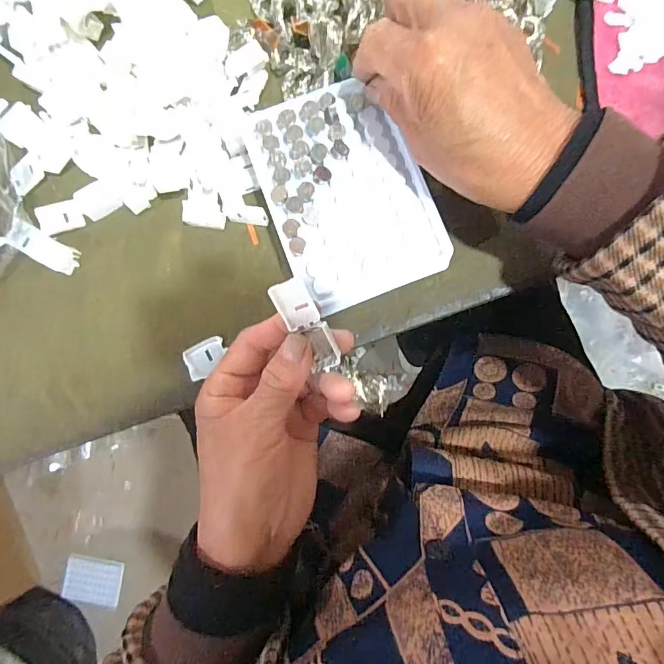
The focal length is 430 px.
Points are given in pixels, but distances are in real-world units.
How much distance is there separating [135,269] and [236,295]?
0.072 metres

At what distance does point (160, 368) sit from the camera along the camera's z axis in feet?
0.956

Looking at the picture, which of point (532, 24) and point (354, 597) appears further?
point (532, 24)

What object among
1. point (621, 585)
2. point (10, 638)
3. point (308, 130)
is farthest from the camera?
point (10, 638)

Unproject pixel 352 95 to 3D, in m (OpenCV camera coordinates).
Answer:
(0.013, -0.149, 0.272)

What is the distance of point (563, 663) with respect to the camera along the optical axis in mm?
166

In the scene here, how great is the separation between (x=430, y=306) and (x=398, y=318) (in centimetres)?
2.2

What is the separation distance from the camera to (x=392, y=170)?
0.881 ft

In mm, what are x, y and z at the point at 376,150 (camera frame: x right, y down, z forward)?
(28, -114, 271)

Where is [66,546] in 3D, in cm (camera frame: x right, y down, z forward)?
(-59.4, 48.1, 96.7)

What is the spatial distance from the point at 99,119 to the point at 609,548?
1.315ft

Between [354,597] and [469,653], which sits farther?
[354,597]

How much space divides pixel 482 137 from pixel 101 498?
1091mm

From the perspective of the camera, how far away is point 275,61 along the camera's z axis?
301 mm

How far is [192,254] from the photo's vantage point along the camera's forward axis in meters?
0.298

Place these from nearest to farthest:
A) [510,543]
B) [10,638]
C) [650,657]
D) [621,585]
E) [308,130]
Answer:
[650,657] < [621,585] < [510,543] < [308,130] < [10,638]

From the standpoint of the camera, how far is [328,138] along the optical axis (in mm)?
271

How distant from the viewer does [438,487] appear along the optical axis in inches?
10.60

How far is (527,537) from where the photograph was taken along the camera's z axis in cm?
23.2

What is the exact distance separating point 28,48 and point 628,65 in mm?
415

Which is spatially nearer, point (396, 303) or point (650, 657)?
point (650, 657)

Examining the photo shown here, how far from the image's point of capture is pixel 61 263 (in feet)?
0.959

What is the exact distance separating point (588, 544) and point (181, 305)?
0.273 metres
